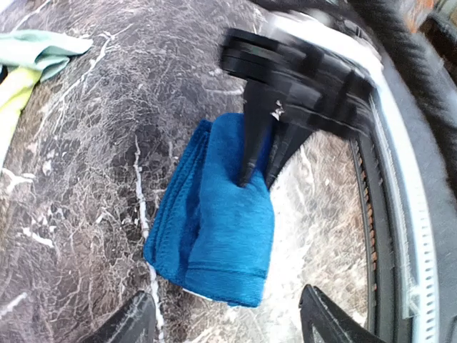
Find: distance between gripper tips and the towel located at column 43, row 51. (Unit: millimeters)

323 millimeters

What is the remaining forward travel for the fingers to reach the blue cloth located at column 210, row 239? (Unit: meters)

0.059 meters

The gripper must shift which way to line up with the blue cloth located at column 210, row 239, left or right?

left

